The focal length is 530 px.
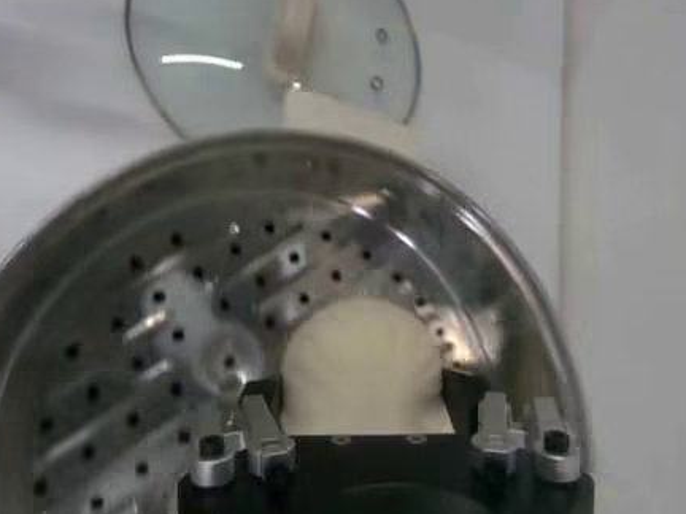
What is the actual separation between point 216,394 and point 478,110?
0.43 m

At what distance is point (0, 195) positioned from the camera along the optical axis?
1.319ft

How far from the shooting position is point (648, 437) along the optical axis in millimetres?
446

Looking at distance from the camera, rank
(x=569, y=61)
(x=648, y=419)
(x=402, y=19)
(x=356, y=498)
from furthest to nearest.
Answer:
(x=569, y=61) > (x=402, y=19) > (x=648, y=419) > (x=356, y=498)

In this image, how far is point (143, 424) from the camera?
26.4cm

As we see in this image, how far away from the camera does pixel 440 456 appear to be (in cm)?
15.4

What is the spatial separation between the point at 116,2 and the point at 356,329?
0.41 meters

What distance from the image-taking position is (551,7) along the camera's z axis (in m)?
0.64

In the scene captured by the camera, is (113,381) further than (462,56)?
No

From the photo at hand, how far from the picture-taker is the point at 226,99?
18.80 inches

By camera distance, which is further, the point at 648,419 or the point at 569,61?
the point at 569,61

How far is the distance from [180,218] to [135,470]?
13.4cm

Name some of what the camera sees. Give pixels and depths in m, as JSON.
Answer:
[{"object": "smooth cream-white baozi", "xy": [362, 365], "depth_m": 0.223}]

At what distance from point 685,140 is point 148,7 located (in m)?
0.50

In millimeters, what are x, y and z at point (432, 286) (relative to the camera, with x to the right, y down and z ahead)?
(56, 19, 330)

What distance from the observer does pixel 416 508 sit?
5.06 inches

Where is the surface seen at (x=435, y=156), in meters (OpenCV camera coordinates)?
(0.095, -0.103, 0.537)

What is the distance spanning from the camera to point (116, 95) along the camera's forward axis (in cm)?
44.7
